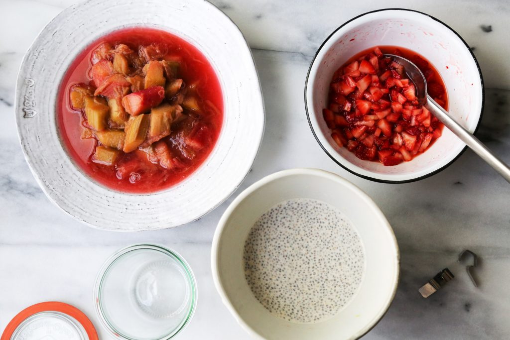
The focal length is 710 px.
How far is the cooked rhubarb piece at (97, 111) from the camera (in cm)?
65.2
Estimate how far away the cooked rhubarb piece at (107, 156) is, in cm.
66.1
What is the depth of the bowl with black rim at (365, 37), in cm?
62.9
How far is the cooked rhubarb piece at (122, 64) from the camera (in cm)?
65.1
